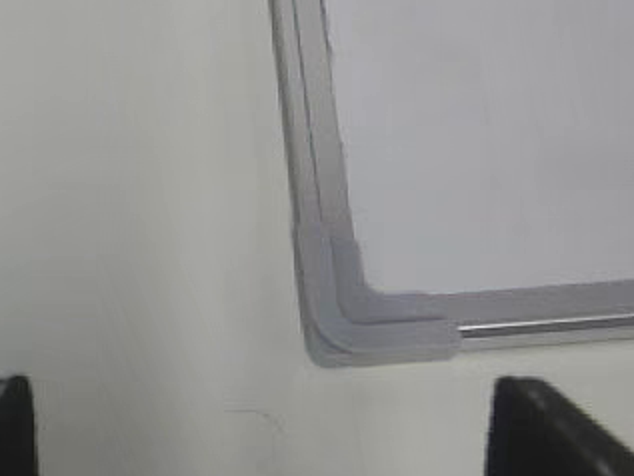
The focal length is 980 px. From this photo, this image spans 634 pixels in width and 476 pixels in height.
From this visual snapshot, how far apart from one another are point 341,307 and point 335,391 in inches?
1.08

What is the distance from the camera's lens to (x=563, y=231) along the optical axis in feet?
1.14

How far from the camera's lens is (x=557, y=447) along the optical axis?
10.1 cm

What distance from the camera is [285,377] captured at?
1.075 ft

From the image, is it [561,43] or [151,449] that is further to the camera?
[561,43]

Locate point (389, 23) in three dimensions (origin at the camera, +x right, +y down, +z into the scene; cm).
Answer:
(2.7, -8.2, 37.7)

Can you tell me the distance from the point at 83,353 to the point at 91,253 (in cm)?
3.6

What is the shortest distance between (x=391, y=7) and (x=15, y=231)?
16.5cm

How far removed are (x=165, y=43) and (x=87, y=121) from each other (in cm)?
4.4

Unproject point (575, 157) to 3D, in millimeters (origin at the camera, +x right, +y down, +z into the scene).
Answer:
(91, -29, 359)

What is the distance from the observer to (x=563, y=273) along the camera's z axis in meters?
0.34

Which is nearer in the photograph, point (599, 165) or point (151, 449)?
point (151, 449)

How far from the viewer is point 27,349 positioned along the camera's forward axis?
0.33 m

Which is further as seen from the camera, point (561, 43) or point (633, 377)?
point (561, 43)

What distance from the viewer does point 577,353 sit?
0.34m

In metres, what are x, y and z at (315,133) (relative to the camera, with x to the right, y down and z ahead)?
(-0.001, -0.038, 0.357)

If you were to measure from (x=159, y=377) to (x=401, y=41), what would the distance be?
15.5cm

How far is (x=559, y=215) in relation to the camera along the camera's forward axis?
1.150ft

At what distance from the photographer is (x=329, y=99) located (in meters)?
0.36

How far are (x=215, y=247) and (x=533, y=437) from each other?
0.25 m

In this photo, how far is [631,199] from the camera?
35.4 cm
